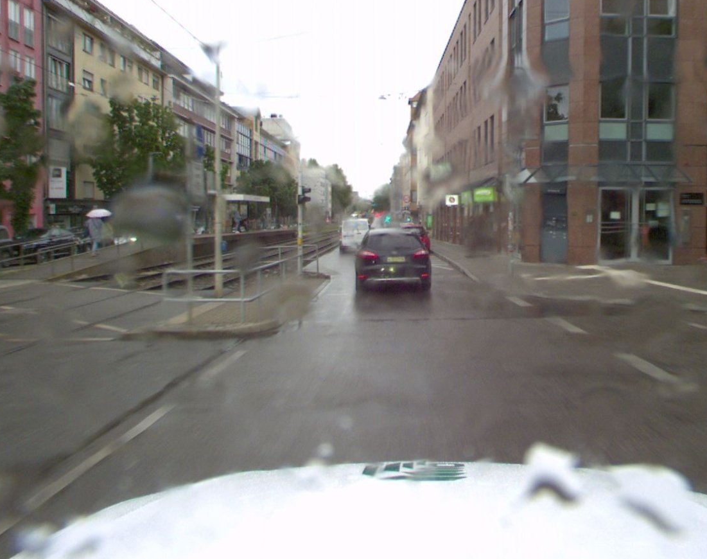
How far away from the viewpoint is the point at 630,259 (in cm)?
1942

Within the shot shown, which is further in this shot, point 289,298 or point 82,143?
point 82,143

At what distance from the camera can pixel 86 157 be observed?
1884 inches

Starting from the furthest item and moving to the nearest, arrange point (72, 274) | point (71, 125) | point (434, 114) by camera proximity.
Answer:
point (434, 114) → point (71, 125) → point (72, 274)

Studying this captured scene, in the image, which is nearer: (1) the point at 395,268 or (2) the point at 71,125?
(1) the point at 395,268

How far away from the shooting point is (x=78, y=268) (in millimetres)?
21262

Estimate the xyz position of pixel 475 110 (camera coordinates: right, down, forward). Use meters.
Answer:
(6.47, -8.67, 31.31)

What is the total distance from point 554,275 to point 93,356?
12156 millimetres

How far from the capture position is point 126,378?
22.2ft

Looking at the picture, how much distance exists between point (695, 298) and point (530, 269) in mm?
7200

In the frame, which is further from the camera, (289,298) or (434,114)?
(434,114)

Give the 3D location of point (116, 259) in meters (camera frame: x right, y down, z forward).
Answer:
(-8.73, -0.81, 24.26)

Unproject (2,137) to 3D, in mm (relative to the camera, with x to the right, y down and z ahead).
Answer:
(-17073, -7007, 31764)

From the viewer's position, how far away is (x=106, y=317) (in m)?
11.5

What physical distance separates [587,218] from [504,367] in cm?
1404

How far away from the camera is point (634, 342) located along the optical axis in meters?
7.76

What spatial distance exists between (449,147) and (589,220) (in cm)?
2517

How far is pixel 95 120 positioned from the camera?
1795 inches

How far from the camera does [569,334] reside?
27.7ft

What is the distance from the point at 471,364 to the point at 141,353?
4.20 meters

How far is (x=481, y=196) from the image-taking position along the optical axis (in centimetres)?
2649

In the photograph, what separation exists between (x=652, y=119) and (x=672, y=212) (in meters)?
3.04

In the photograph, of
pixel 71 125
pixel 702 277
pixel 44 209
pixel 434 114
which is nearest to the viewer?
pixel 702 277
